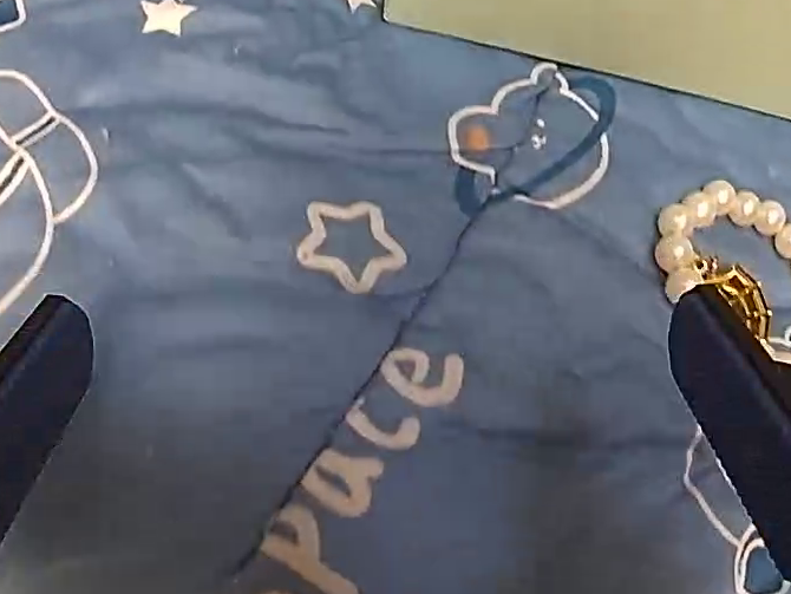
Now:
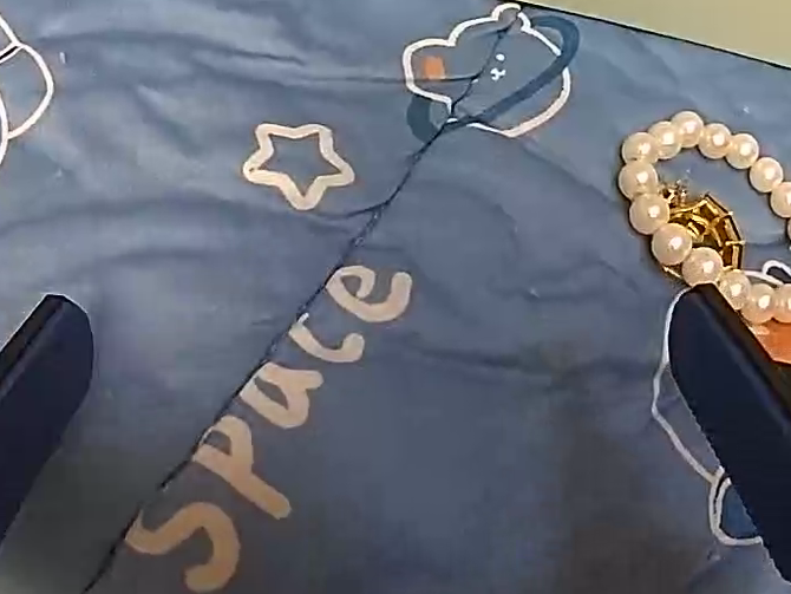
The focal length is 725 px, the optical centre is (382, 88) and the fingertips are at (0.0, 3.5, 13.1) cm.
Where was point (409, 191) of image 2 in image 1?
[456, 269]
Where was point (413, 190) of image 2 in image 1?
[461, 268]
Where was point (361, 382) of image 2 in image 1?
[417, 465]
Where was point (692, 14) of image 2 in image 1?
[722, 74]
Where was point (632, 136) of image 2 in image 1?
[668, 208]
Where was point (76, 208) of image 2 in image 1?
[127, 296]
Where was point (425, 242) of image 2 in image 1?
[473, 322]
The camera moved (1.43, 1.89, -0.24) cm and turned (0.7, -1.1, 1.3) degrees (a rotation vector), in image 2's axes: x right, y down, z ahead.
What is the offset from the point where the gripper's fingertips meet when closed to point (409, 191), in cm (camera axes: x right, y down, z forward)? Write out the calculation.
Same point in image 1: (456, 269)
Lens distortion: small
Corrected for the turn = (456, 269) rotated by (-0.7, 1.1, -1.3) degrees = (475, 277)
Parallax in y = 277 - 191 = 86 px
Pixels from centre = 277 - 88 = 189 px
Depth = (focal length · move down - pixels from centre · move ahead) / parallax = (725 · 1.89 - 189 · (-0.24)) / 86 = (1370.25 - (-45.36)) / 86 = 1415.61 / 86 = 16.5 cm
Right of the camera = (x - centre x) · depth / focal length = (409 - 382) · 16.5 / 725 = 0.6 cm
Down from the camera = (y - centre y) · depth / focal length = (191 - 88) · 16.5 / 725 = 2.3 cm
Offset = (right, down, depth) - fingertips = (0.6, 2.3, 16.5) - (0.0, 3.5, 13.1) = (0.6, -1.2, 3.4) cm
Would closing now pinch that exact spot? no
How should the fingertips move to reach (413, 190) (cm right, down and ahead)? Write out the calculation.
Same point in image 1: (461, 268)
Lens distortion: small
Corrected for the turn = (461, 268) rotated by (-0.7, 1.1, -1.3) degrees = (480, 276)
Parallax in y = 276 - 190 = 86 px
Pixels from centre = 276 - 88 = 188 px
Depth = (focal length · move down - pixels from centre · move ahead) / parallax = (725 · 1.89 - 188 · (-0.24)) / 86 = (1370.25 - (-45.12)) / 86 = 1415.37 / 86 = 16.5 cm
Right of the camera = (x - centre x) · depth / focal length = (413 - 382) · 16.5 / 725 = 0.7 cm
Down from the camera = (y - centre y) · depth / focal length = (190 - 88) · 16.5 / 725 = 2.3 cm
Offset = (right, down, depth) - fingertips = (0.7, 2.3, 16.5) - (0.0, 3.5, 13.1) = (0.7, -1.2, 3.4) cm
Would closing now pinch that exact spot? no
